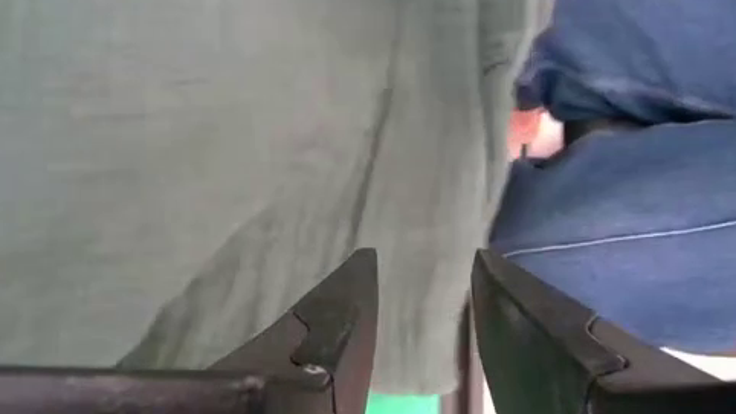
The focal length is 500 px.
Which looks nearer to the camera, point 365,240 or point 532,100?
point 365,240

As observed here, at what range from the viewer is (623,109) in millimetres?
433

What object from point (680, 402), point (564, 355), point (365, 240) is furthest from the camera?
point (365, 240)

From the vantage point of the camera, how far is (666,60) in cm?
40.9

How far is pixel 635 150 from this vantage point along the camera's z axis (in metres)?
0.405

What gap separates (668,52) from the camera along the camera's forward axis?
407mm

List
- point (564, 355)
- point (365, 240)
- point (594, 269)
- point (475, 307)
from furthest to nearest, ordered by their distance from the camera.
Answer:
point (594, 269) > point (365, 240) > point (475, 307) > point (564, 355)

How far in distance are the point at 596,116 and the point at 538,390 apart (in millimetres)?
432

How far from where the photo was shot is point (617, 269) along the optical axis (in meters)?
0.368

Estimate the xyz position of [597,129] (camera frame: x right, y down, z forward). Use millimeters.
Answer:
(206, -70, 440)

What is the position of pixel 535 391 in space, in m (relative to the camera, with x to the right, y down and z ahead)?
(0.025, 0.027, 0.074)

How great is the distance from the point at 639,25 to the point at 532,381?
1.364 feet

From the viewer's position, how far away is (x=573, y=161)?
40.6 centimetres

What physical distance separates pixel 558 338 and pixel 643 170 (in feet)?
1.260

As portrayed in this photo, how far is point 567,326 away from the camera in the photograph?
0.071 m

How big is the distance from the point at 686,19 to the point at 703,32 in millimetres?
21

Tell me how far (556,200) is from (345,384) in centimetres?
35.5

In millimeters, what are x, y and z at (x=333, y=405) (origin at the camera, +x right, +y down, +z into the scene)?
(-4, 24, 61)

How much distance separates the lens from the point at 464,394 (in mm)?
175

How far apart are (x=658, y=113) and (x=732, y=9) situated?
0.323 ft

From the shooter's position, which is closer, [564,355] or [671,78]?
[564,355]

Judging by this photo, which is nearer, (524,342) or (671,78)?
(524,342)

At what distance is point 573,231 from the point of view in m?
0.373
